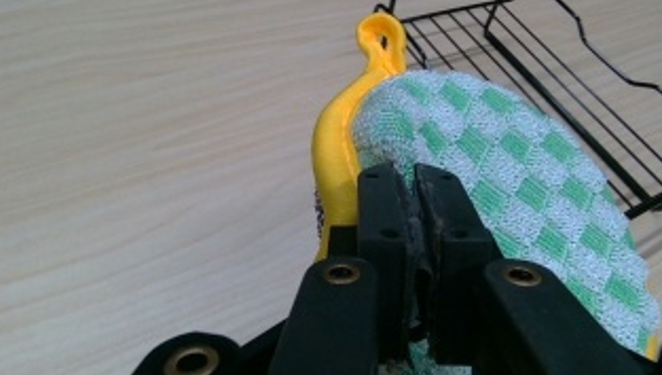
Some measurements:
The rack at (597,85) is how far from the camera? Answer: 364 millimetres
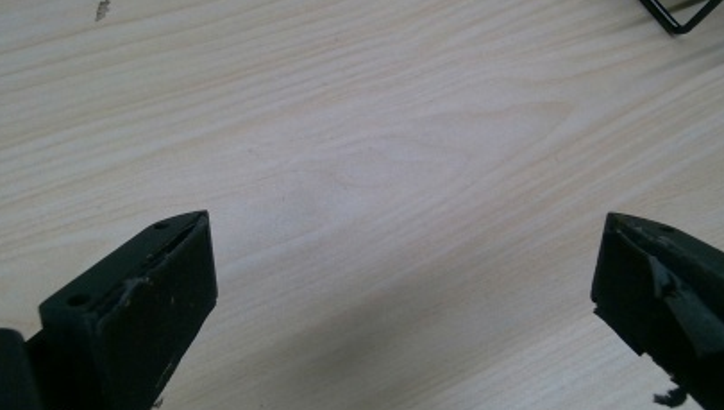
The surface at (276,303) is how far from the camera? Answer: 150 millimetres
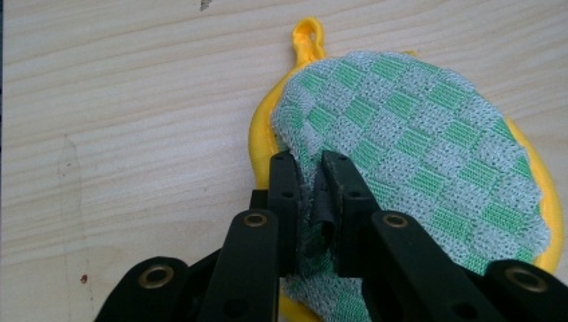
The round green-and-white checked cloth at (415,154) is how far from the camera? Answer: 105 millimetres
